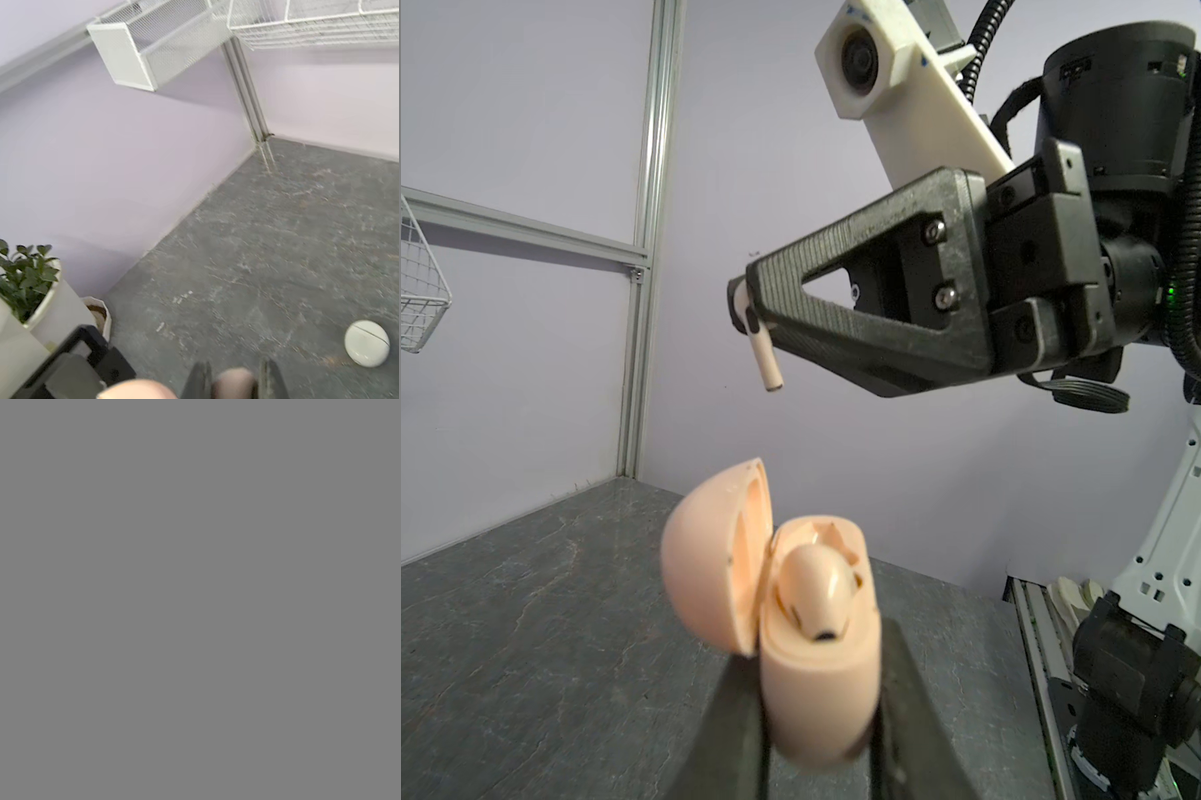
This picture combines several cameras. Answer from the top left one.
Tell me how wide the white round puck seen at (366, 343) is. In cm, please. 5.0
